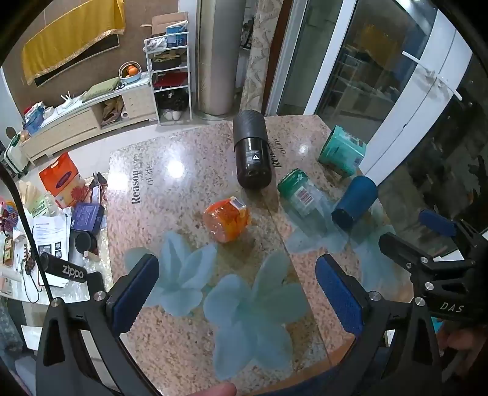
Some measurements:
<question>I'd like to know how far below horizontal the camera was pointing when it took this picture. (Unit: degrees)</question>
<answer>60</answer>
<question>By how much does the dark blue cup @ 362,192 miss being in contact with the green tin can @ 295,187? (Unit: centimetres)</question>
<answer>5.6</answer>
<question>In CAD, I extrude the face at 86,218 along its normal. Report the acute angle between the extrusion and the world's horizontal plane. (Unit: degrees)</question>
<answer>89</answer>
